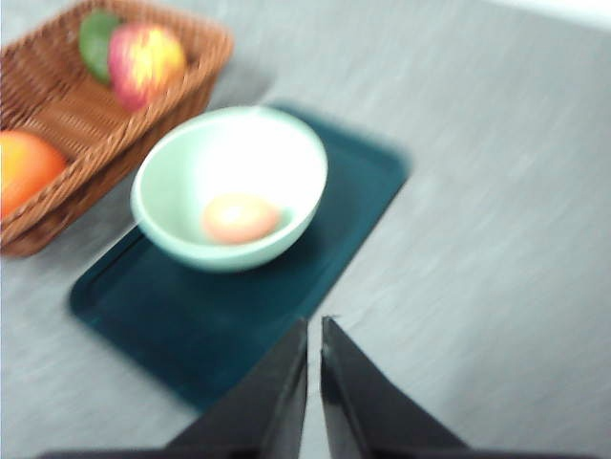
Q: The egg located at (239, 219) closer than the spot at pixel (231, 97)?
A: Yes
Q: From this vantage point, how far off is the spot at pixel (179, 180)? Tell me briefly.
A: Around 0.340m.
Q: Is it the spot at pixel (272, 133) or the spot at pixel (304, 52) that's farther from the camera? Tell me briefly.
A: Farther: the spot at pixel (304, 52)
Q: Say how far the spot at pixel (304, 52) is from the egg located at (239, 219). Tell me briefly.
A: My estimate is 0.276m.
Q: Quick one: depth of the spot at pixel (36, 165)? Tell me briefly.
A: It's 0.326m away.
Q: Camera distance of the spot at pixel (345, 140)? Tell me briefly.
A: That's 0.409m.
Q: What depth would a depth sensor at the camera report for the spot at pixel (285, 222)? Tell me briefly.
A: I'd say 0.338m.
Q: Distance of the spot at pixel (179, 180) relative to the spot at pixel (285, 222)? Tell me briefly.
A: Around 0.090m, point to point.
